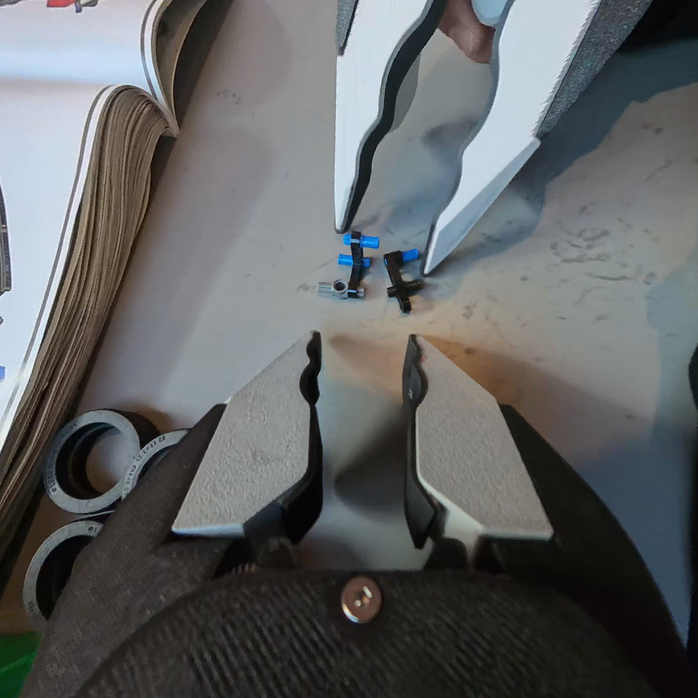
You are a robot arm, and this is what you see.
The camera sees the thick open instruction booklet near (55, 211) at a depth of 16.0 cm.
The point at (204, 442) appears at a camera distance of 8.2 cm.
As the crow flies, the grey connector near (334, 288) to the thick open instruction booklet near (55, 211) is 12.8 cm.
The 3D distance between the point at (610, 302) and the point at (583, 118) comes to 10.8 cm.
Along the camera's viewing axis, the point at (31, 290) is 15.4 cm out.
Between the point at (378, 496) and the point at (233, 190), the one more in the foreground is the point at (378, 496).
